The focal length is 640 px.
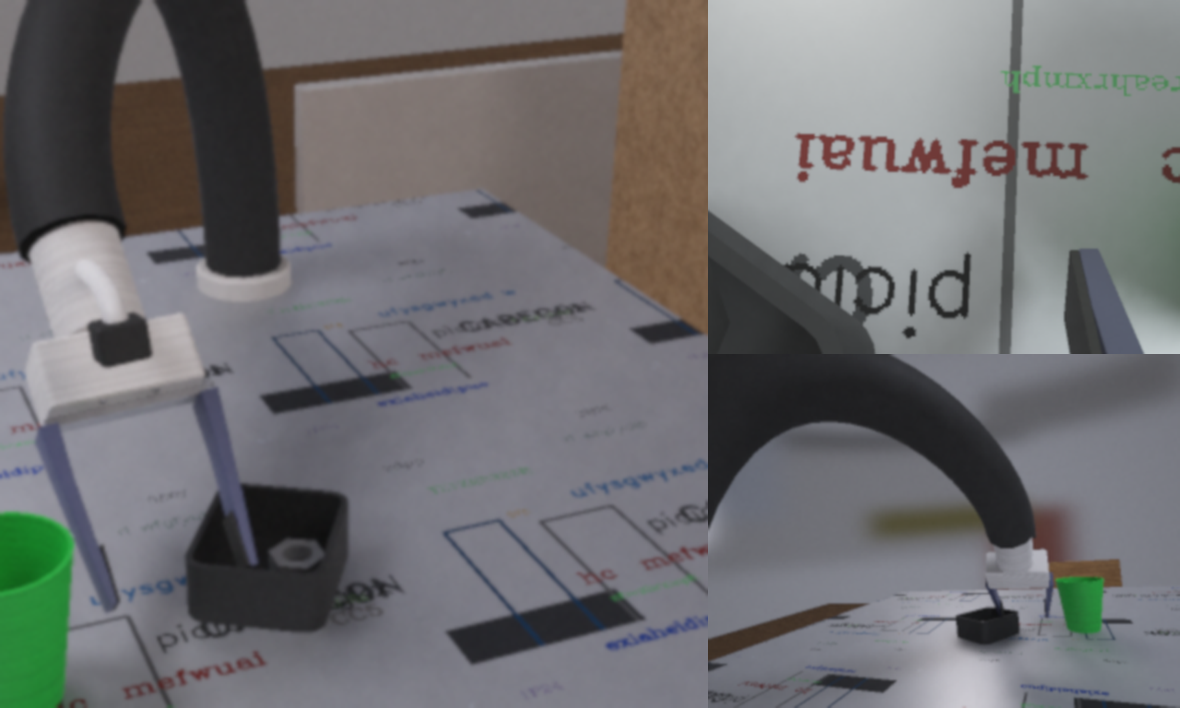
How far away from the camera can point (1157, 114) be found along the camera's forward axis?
0.189 metres

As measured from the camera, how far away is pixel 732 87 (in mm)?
201

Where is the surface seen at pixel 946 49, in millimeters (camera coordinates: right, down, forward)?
(1, -39, 199)

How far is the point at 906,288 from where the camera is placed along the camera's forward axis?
182 mm

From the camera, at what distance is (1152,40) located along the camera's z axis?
0.195 metres

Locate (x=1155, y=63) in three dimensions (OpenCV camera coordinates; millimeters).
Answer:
(63, -34, 193)

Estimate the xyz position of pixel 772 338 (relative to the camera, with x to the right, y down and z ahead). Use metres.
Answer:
(-0.048, 0.045, 0.178)

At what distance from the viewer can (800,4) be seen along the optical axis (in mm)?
206

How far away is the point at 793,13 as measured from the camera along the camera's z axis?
0.674 ft

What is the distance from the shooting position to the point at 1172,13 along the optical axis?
0.646 ft

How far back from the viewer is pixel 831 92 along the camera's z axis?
198 millimetres

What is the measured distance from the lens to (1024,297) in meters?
0.179
